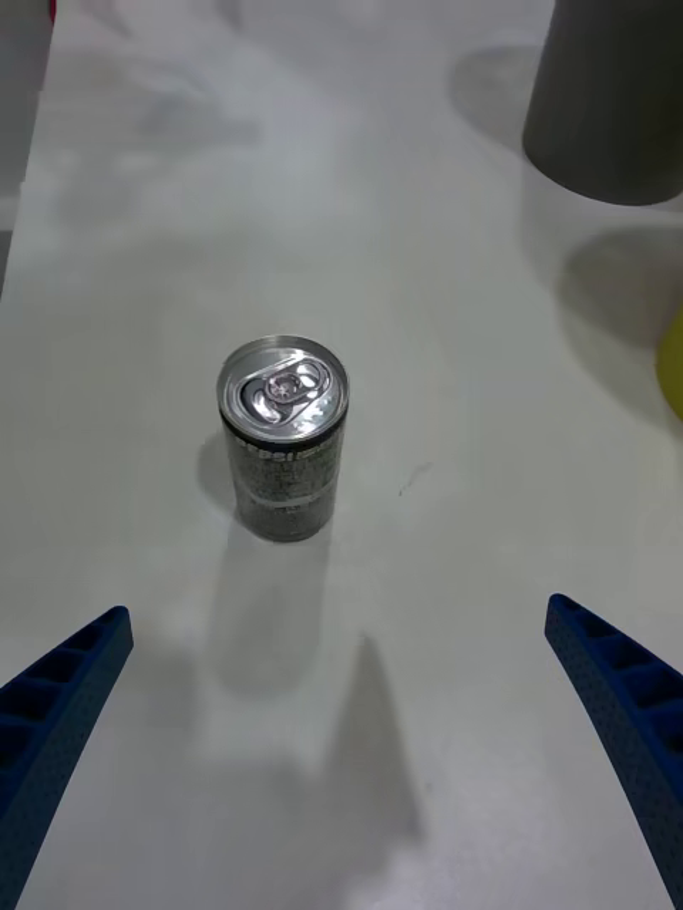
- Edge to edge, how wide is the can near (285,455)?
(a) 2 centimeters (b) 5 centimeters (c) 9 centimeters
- (b)
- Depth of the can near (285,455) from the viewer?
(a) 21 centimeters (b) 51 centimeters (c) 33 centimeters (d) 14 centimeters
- (a)
